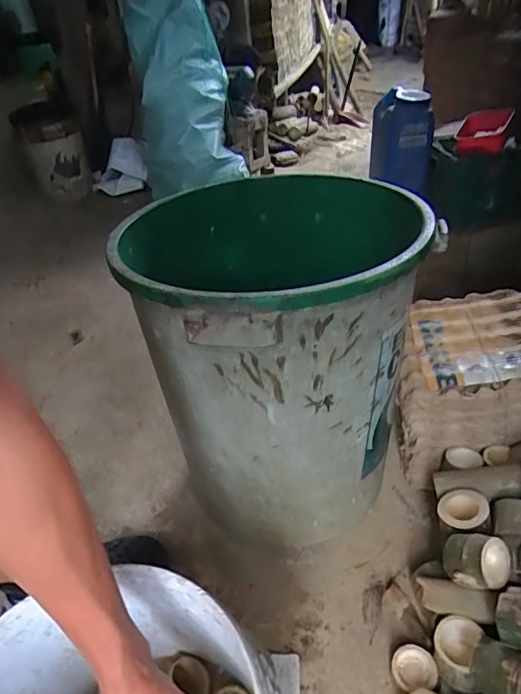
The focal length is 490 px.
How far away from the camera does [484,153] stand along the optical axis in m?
1.771

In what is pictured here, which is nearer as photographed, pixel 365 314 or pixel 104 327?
pixel 365 314

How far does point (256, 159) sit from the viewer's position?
8.553 ft

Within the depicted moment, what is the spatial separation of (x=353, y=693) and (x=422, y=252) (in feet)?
1.952

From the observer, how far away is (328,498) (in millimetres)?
769

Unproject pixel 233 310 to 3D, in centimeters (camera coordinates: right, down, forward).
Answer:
(-2.9, -3.9, 52.4)

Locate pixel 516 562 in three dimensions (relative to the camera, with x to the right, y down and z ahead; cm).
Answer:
(33.2, 28.0, 63.4)

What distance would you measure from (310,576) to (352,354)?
421 mm

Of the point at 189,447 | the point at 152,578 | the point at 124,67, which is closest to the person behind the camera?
the point at 152,578

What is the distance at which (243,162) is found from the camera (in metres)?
2.333

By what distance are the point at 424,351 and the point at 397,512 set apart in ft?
0.992

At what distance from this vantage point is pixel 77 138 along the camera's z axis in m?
2.476

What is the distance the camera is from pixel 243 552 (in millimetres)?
848

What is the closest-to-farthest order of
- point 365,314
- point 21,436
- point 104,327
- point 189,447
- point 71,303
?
point 21,436 < point 365,314 < point 189,447 < point 104,327 < point 71,303

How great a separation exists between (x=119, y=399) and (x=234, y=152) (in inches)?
62.33

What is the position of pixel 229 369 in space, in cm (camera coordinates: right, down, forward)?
(-3.9, 2.8, 60.7)

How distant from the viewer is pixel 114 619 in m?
0.385

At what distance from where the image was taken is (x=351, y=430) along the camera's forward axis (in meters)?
0.699

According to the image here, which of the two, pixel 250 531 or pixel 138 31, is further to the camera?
pixel 138 31

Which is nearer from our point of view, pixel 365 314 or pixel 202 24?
pixel 365 314

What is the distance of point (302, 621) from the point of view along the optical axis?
75.4 cm

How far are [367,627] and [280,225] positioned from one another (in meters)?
0.686

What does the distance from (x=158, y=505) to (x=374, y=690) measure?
0.489 metres
